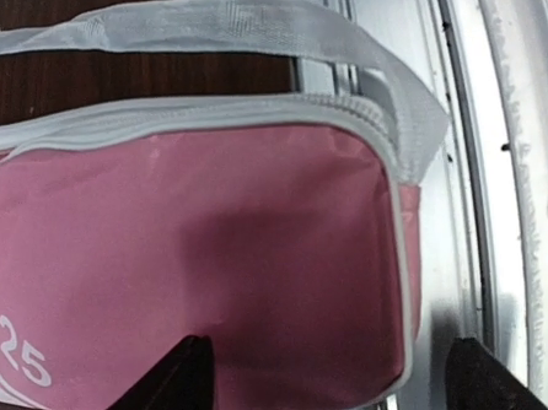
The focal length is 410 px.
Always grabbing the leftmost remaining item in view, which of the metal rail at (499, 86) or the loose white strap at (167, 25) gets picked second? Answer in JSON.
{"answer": "the metal rail"}
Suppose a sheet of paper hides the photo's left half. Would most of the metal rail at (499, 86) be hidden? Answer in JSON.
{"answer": "no"}
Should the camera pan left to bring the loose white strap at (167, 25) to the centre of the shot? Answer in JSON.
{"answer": "yes"}
